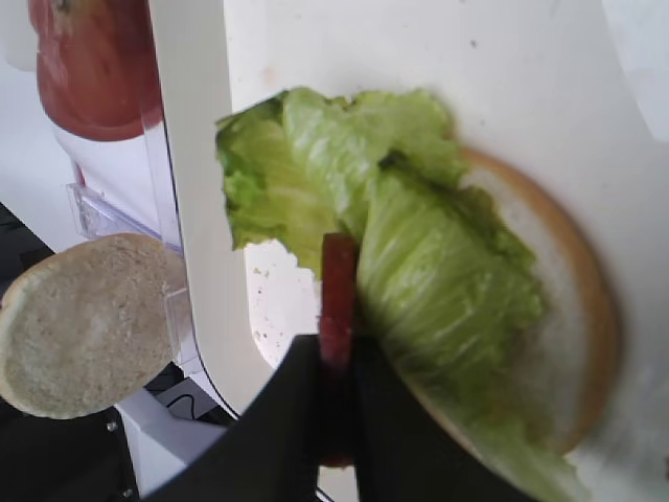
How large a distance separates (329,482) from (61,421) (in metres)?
0.263

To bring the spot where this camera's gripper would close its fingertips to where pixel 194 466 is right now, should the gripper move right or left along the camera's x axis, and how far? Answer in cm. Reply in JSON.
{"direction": "left", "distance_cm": 1.9}

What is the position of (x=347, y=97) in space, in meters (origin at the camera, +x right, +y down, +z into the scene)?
(0.003, -0.041, 0.151)

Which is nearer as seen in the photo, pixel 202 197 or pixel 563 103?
pixel 563 103

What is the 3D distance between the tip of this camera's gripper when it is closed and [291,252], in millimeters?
45

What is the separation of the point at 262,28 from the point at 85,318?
0.151 metres

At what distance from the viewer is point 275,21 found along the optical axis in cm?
16.3

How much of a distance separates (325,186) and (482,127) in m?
0.040

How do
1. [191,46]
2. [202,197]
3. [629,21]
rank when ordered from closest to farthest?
[629,21]
[191,46]
[202,197]

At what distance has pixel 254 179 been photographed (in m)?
0.134

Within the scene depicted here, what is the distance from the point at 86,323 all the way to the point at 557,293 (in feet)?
0.668

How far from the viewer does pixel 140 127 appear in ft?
0.652

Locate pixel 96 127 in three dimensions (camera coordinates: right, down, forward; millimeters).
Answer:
(-86, -39, 184)

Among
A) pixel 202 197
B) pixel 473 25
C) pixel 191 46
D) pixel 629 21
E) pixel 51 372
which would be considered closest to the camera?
pixel 629 21

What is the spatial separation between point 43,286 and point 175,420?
0.639ft

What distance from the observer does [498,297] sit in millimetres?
108

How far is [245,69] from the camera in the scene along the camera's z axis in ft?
0.598

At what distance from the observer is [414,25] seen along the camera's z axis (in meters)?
0.128

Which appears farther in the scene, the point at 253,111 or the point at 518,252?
the point at 253,111

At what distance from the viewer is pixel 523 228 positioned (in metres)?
0.110

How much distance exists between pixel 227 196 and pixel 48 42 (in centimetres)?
8.8

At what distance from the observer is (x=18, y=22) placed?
179mm

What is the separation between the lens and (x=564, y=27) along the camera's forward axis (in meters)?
0.104

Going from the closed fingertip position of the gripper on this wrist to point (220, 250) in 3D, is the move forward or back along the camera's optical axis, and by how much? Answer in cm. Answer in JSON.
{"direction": "forward", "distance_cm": 9.8}

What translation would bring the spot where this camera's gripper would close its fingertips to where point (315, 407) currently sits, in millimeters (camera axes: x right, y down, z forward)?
(-4, 0, -22)

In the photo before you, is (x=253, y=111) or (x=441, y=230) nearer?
(x=441, y=230)

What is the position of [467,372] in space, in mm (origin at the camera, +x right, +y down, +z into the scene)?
(29, 30, 113)
